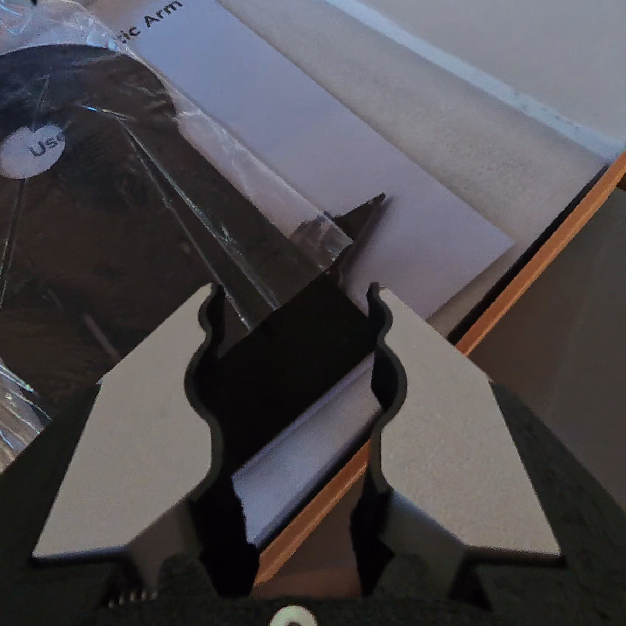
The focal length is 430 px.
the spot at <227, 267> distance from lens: 20.0cm.
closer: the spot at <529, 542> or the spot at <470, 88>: The spot at <529, 542>.
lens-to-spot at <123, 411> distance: 8.4cm.
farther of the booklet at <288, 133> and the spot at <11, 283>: The booklet at <288, 133>.
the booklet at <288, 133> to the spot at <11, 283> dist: 15.4cm.
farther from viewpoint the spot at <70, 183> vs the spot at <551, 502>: The spot at <70, 183>.
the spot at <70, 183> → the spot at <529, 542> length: 24.6cm.
